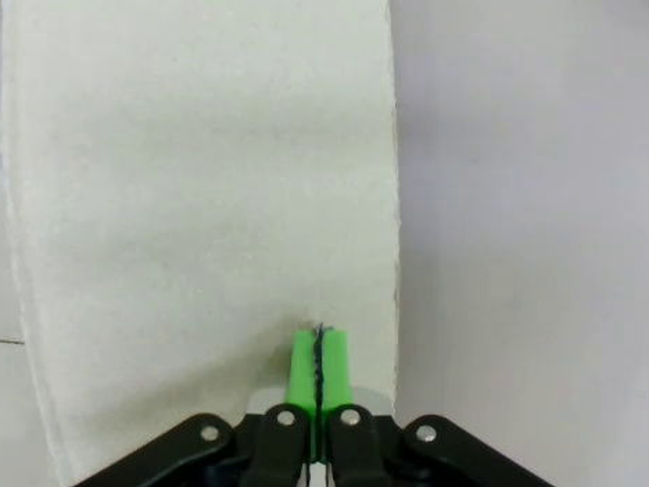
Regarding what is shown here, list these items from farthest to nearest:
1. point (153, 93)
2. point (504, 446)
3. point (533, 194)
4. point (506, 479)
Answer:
point (504, 446), point (533, 194), point (153, 93), point (506, 479)

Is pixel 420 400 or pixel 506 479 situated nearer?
pixel 506 479

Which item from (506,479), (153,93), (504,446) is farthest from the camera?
(504,446)

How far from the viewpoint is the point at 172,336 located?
12.6 cm

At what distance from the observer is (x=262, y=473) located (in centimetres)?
8.5

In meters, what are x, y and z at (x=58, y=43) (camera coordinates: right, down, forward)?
(-0.066, -0.050, 0.105)

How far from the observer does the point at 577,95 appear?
0.20 meters

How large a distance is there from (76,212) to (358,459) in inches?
3.44

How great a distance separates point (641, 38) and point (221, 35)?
0.701 feet

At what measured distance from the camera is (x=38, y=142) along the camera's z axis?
0.358 feet

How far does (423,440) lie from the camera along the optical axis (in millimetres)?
97

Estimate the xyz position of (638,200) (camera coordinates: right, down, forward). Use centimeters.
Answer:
(15.9, -2.0, 21.4)

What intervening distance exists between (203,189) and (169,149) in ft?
0.04

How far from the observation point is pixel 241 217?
12.5 cm

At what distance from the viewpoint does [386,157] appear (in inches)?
5.17

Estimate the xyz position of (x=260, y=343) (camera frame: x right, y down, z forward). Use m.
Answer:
(-0.017, 0.028, 0.134)

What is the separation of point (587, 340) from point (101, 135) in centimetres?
23.3

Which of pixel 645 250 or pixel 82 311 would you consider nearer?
pixel 82 311

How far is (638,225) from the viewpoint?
0.710 feet

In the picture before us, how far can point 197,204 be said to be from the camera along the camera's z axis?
0.397 feet

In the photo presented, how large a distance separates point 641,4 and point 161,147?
24.2cm

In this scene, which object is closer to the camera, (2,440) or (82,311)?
(82,311)

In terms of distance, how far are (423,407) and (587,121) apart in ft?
0.51
